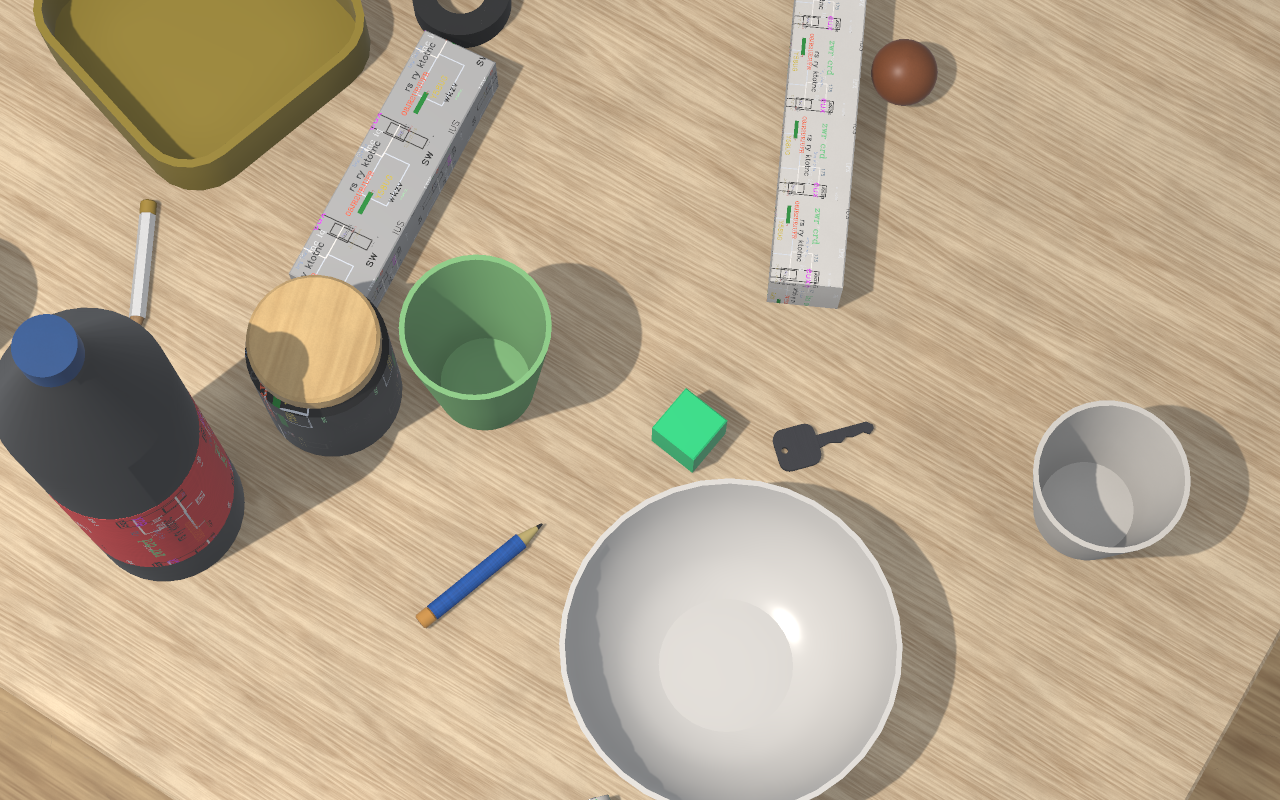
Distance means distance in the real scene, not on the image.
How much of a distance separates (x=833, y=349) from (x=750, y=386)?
54 mm

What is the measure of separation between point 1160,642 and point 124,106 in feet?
2.259

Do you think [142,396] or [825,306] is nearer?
[142,396]

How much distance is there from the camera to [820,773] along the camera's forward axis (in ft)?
4.263

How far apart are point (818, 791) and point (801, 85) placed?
0.418 metres

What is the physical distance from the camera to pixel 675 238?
56.37 inches

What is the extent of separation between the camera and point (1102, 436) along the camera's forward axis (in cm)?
136.0

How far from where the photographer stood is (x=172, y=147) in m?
1.442

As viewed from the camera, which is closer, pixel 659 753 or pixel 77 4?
pixel 659 753

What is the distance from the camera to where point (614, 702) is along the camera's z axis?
1332 millimetres

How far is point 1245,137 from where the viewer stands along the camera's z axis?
1453 mm

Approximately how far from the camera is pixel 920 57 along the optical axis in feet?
4.672

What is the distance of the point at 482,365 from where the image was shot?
1.405 meters

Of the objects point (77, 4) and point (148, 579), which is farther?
point (77, 4)

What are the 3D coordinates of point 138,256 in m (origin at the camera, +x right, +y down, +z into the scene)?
(-0.295, -0.085, 1.416)

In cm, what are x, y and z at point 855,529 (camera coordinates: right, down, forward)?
(12.4, 7.5, 138.4)

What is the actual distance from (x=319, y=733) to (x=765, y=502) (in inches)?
11.09

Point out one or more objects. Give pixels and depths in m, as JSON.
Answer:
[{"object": "box", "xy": [817, 153], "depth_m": 1.404}, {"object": "jar", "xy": [323, 365], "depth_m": 1.294}]
